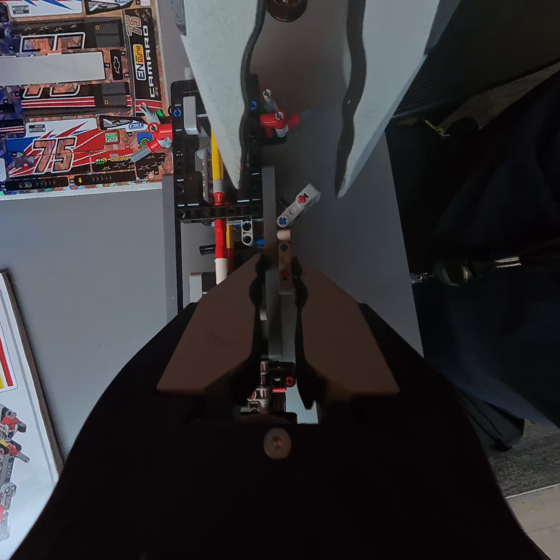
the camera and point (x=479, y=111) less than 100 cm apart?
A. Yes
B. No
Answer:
A
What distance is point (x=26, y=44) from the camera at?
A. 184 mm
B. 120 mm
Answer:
A
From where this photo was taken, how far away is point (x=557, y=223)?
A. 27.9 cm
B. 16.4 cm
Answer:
B
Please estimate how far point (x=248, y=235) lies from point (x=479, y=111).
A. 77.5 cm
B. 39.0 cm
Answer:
A
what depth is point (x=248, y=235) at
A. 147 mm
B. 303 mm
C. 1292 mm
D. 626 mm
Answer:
A
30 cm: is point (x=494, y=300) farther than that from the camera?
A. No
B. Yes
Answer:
A
